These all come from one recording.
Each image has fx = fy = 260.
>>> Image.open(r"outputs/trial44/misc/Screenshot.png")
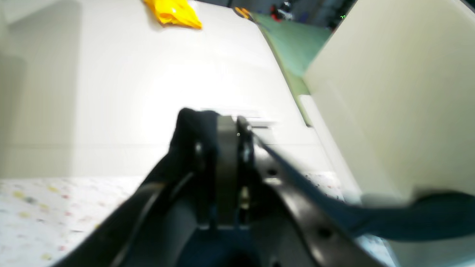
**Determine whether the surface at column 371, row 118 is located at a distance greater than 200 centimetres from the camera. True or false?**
False

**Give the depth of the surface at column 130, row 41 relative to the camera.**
81.9 centimetres

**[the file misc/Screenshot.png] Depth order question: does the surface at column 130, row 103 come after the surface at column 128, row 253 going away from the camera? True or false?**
True

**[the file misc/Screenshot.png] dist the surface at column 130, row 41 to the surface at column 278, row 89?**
50.3 centimetres

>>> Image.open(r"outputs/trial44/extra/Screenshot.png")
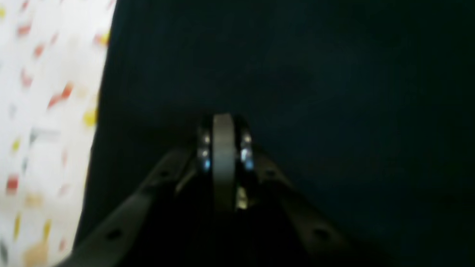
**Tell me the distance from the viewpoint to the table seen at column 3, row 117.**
16.2 centimetres

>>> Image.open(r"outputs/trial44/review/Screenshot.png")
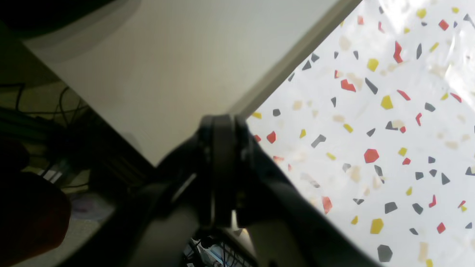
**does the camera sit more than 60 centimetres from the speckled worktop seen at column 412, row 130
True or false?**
False

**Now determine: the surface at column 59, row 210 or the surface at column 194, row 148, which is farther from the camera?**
The surface at column 59, row 210

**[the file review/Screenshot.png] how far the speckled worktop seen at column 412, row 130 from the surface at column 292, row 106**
11.6 centimetres

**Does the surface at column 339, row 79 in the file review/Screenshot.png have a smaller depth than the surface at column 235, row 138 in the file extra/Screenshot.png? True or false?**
False

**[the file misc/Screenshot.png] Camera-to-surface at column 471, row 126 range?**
54.4 centimetres

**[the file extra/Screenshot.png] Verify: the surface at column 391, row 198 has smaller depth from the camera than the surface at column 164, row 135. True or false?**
True

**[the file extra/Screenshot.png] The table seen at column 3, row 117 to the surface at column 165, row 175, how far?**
15.4 centimetres

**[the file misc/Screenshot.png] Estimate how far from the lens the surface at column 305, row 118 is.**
84.9 centimetres

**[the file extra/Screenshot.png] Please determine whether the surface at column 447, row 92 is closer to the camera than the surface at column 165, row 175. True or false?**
False

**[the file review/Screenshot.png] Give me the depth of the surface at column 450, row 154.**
24.9 centimetres

